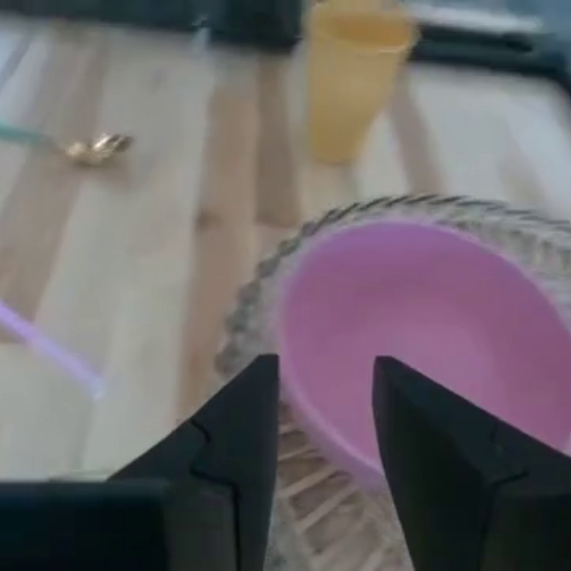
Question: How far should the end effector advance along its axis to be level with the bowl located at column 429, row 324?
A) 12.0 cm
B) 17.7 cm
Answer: B) 17.7 cm

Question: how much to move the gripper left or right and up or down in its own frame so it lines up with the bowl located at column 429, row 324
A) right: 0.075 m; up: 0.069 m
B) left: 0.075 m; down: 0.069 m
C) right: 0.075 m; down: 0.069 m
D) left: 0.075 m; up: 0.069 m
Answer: C) right: 0.075 m; down: 0.069 m

